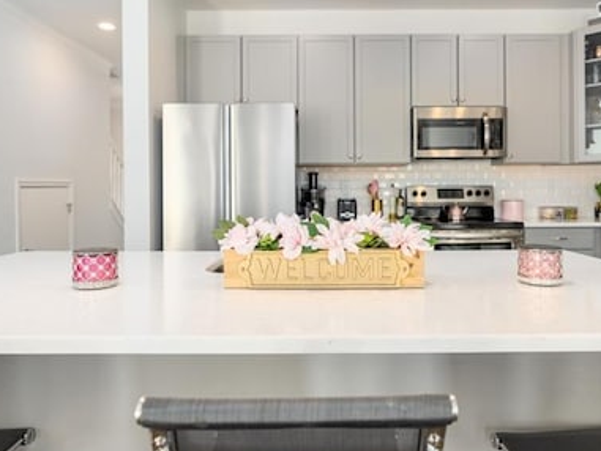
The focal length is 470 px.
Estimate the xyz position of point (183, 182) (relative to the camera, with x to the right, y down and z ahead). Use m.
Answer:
(-0.72, -0.28, 2.96)

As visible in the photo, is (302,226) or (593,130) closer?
(302,226)

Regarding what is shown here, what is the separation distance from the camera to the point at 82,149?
4.86 metres

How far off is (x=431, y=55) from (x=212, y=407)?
11.5 ft

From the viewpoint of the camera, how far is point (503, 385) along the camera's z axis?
1.14 metres

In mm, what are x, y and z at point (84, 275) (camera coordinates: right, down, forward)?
(-546, 123, 1229)

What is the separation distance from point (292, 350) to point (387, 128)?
3011mm

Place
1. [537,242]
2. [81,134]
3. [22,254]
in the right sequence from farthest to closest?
[81,134] → [537,242] → [22,254]

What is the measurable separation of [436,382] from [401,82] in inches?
114

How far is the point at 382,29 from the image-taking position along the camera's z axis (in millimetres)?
3689

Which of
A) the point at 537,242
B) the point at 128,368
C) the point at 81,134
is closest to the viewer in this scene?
the point at 128,368

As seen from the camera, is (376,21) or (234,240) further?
(376,21)

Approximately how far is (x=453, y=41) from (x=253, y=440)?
11.8 ft

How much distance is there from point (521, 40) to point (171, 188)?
9.29ft

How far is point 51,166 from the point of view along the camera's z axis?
4369mm

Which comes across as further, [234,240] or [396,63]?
[396,63]

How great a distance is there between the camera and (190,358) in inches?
44.4

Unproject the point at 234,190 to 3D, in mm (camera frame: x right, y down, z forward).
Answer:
(-409, -228, 2952)

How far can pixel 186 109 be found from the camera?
2.92 m

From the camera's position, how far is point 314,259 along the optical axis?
1187 mm

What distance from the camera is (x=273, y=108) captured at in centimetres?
294

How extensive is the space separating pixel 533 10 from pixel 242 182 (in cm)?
274

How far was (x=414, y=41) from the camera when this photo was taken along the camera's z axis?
11.6 ft
